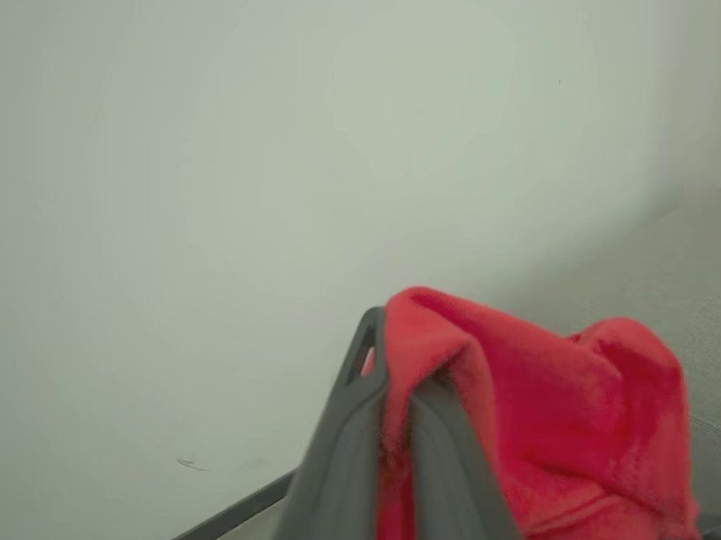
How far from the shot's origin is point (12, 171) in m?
0.52

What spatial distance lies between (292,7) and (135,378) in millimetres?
562

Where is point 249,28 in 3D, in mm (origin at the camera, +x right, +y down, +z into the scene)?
(-142, -314, 577)

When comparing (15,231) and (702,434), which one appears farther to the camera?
(15,231)

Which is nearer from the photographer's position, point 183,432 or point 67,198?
point 67,198

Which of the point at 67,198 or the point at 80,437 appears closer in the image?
the point at 67,198

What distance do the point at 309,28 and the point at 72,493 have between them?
0.75 meters

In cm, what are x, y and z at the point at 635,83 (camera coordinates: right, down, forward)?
(64.7, -44.2, 95.3)

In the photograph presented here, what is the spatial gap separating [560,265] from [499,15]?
567mm

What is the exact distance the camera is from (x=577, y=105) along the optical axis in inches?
34.86

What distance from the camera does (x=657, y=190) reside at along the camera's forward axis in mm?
1123

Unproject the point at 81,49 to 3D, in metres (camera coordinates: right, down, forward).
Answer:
(-0.316, -0.252, 0.512)

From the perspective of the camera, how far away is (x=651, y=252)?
64.5 centimetres

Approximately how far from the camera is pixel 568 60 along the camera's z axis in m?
0.84

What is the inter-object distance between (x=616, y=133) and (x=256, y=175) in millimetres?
851

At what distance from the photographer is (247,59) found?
23.15 inches

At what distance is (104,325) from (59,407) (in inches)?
5.09

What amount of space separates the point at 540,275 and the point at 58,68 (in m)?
0.93

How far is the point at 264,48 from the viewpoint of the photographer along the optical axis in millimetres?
592

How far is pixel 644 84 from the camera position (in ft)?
3.17

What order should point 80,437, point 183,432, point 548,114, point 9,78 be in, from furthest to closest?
point 548,114
point 183,432
point 80,437
point 9,78

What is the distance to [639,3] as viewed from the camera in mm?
882

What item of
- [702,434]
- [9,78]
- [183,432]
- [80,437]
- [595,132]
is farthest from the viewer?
[595,132]
